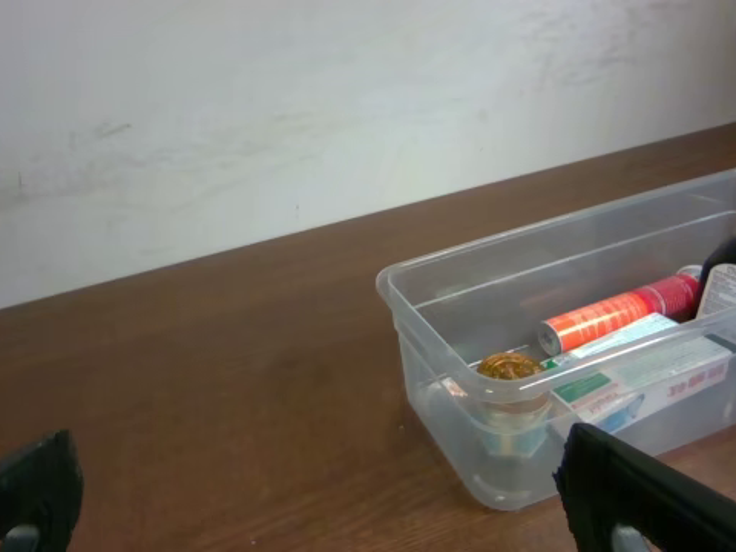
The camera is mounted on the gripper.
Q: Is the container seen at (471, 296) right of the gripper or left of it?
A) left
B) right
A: B)
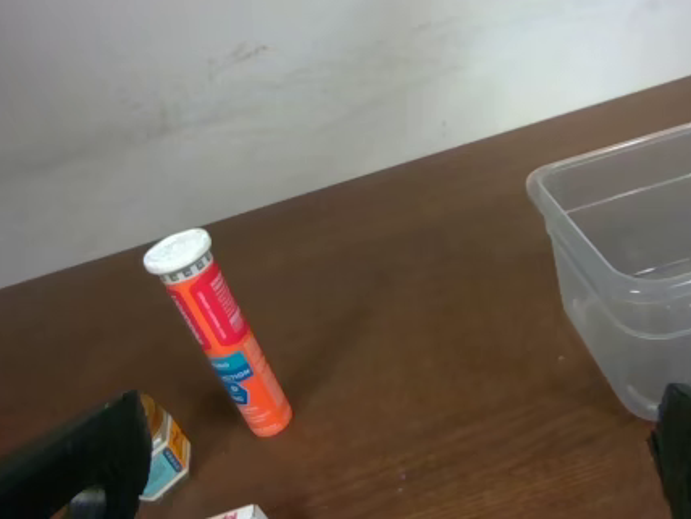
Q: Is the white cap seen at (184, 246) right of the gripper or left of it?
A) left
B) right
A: A)
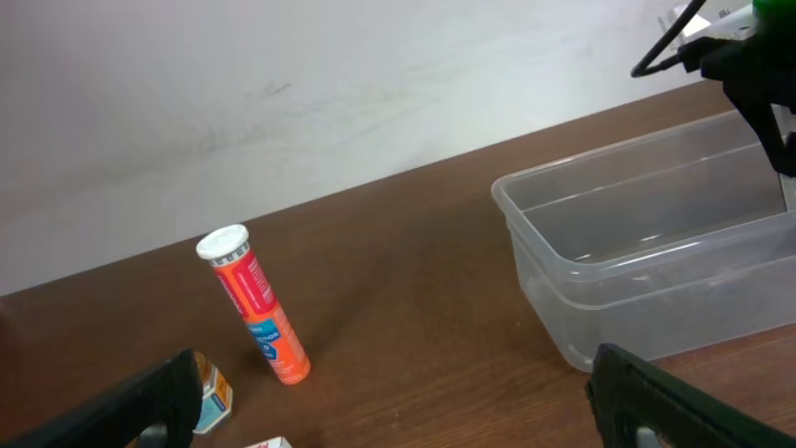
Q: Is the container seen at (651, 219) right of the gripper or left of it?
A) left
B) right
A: B)
